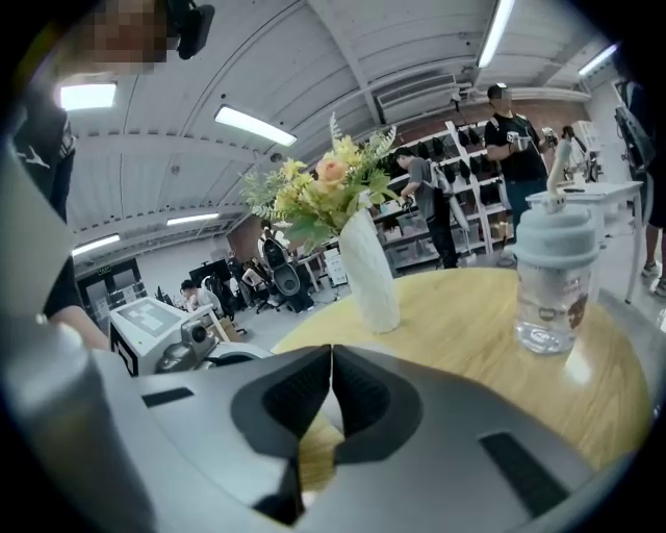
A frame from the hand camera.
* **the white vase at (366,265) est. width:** 66 mm
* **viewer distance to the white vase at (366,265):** 224 mm
